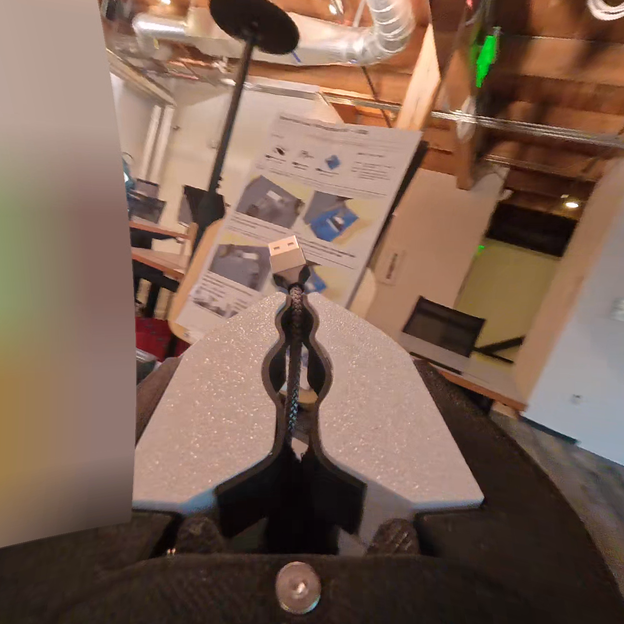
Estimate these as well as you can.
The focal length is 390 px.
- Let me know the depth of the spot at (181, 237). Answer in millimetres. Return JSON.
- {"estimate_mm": 2935}
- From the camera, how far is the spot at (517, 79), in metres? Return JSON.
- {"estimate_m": 4.298}
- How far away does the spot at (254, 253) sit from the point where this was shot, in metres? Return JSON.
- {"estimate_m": 0.663}
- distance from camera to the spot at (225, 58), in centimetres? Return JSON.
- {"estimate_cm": 428.9}
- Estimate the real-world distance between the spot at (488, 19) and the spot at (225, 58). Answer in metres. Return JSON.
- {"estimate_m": 2.649}
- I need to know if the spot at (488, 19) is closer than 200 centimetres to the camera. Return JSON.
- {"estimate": false}
